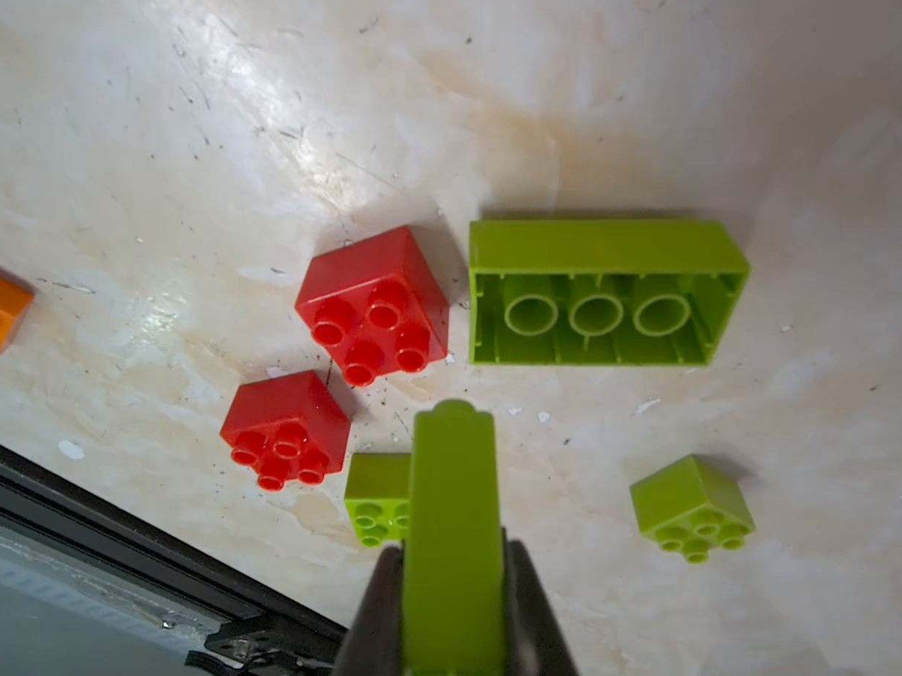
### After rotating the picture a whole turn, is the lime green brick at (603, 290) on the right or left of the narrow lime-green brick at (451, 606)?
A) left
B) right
B

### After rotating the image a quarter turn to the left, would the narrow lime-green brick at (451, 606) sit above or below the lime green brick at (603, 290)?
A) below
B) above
A

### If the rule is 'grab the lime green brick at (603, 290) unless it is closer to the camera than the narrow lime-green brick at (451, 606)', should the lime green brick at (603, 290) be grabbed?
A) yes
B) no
A

